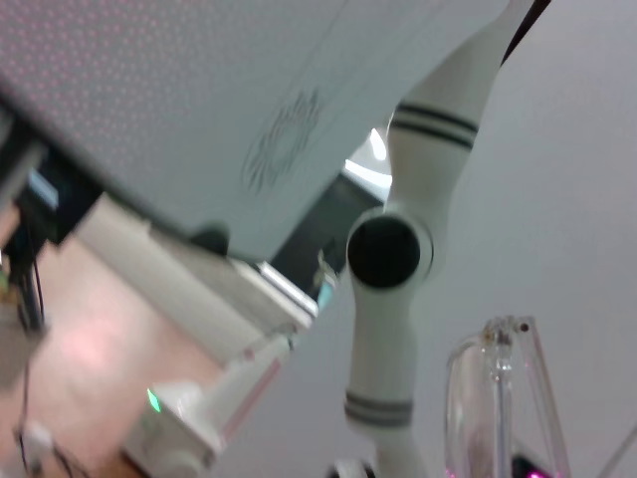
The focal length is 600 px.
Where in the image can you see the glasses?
(501, 394)

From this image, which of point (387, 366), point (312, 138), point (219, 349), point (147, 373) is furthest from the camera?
point (219, 349)

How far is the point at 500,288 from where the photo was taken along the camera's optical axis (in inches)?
29.95

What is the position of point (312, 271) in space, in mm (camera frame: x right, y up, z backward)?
(-122, -271, -5526)

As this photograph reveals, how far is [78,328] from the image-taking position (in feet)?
9.27

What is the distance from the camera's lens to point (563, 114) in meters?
0.78

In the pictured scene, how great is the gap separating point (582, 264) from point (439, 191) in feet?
1.14

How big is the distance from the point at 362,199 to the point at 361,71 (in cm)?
528.5

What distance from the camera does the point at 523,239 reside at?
0.76 metres

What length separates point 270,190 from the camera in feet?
0.83

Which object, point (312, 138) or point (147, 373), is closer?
point (312, 138)

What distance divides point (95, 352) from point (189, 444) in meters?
0.93

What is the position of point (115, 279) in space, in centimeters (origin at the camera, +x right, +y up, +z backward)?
(-133.1, -23.8, -385.3)

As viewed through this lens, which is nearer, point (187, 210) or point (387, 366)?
point (187, 210)

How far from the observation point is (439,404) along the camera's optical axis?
2.483 ft

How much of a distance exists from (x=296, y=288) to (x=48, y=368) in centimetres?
340.6

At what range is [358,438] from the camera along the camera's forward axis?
2.549ft

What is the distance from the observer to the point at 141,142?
17.2 centimetres
